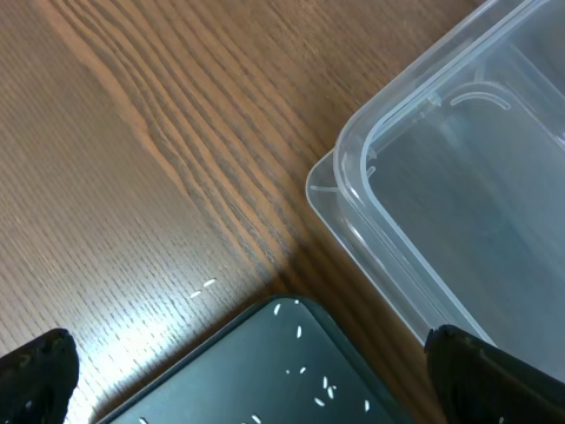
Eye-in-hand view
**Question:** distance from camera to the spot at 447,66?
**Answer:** Roughly 227 mm

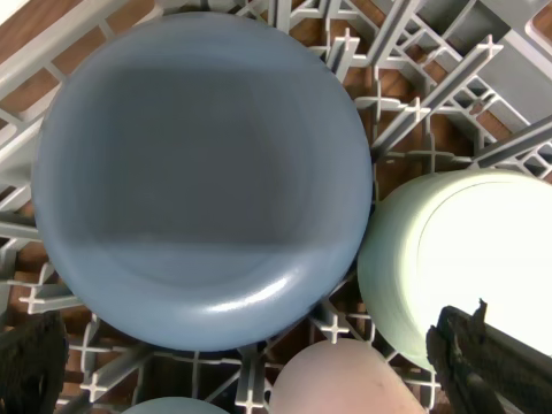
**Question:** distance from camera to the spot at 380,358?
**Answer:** Roughly 206 mm

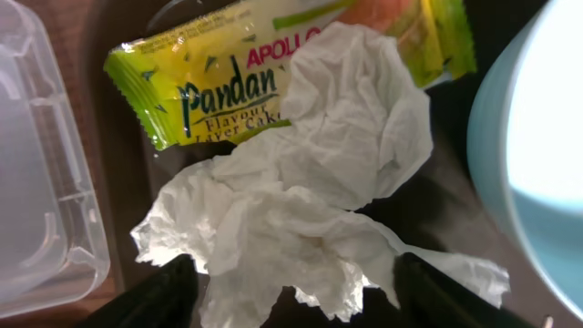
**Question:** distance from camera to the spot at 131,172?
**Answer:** Roughly 135 mm

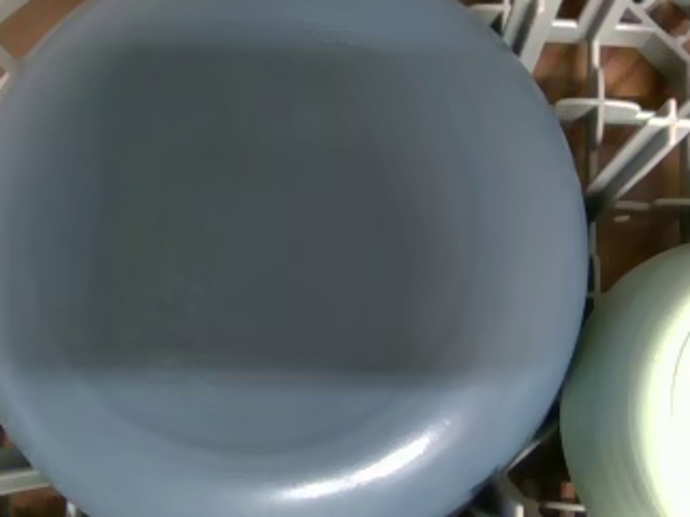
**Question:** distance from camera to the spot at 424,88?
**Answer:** Roughly 187 mm

